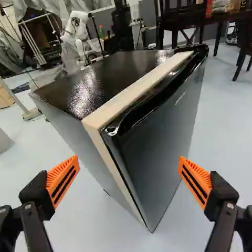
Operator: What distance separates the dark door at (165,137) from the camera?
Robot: 34.7cm.
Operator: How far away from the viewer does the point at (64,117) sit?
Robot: 30.1cm.
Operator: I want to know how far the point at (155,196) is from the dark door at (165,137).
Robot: 26.5cm.
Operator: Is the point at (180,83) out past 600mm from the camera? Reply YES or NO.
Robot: NO.
